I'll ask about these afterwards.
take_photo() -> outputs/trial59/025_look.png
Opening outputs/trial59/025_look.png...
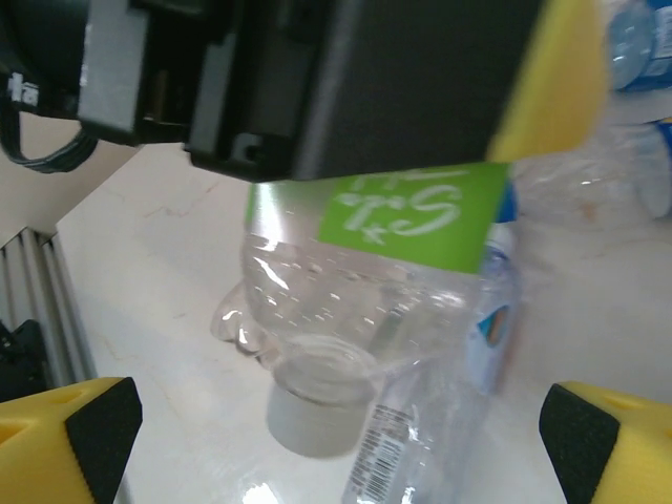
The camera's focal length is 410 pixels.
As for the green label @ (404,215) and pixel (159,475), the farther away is pixel (159,475).
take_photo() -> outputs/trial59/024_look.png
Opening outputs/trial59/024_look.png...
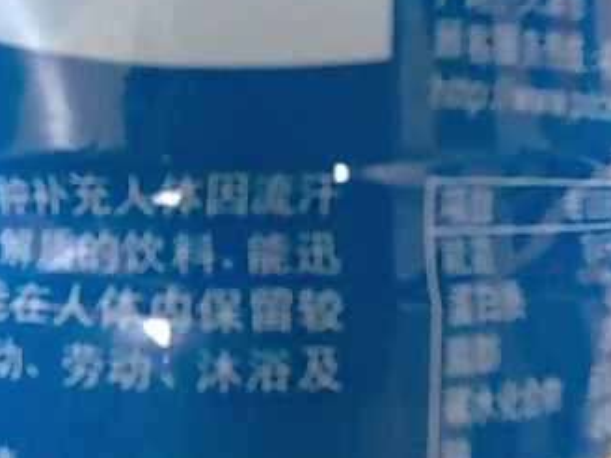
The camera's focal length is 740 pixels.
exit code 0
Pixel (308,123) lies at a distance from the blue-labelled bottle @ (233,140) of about 0.6 cm.
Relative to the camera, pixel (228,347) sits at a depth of 5.7 cm.
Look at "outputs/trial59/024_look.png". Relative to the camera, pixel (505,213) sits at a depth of 6.4 cm.
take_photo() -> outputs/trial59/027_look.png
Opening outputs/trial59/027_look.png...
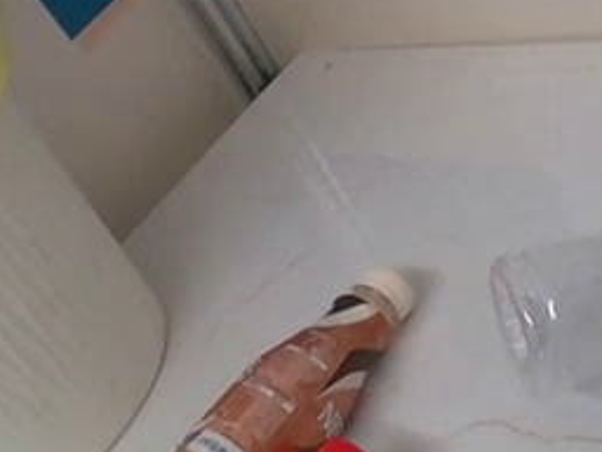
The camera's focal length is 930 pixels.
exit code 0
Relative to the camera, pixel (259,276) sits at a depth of 62.0 cm.
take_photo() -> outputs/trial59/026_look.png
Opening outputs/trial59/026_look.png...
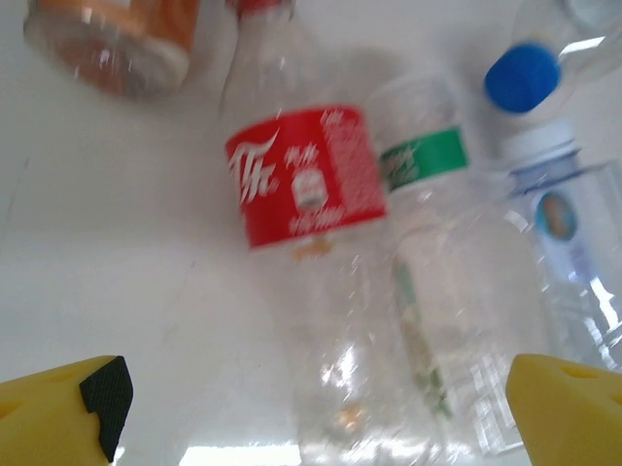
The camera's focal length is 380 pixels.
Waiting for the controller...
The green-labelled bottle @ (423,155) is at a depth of 16.4 cm.
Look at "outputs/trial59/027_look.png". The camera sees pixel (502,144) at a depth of 59.2 cm.
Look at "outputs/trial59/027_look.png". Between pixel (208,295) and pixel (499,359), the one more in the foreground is pixel (499,359).
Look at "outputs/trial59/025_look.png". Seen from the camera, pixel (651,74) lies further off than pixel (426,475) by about 4.6 cm.
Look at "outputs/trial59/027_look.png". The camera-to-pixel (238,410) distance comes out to 43.5 cm.
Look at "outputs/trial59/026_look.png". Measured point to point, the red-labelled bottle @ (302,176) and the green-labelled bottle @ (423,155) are 5.9 cm apart.
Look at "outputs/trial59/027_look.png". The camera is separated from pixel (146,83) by 83.4 cm.
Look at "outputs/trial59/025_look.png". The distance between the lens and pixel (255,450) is 27.7 cm.
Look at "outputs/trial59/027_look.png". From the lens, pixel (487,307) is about 49.1 cm away.
